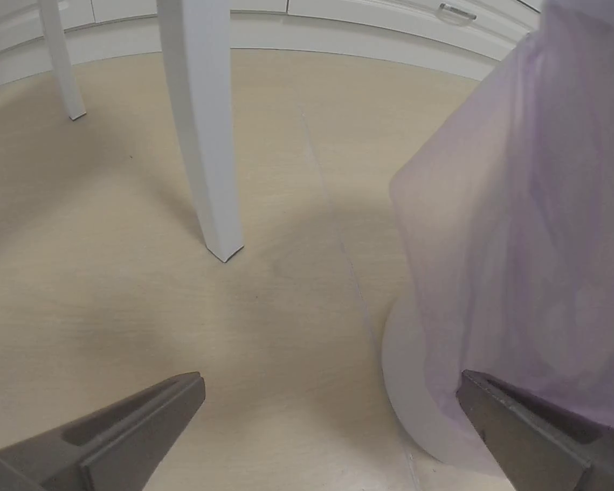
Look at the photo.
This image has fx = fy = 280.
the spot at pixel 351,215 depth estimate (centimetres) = 30
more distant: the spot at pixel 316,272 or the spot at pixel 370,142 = spot at pixel 370,142
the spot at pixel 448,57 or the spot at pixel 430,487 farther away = spot at pixel 448,57
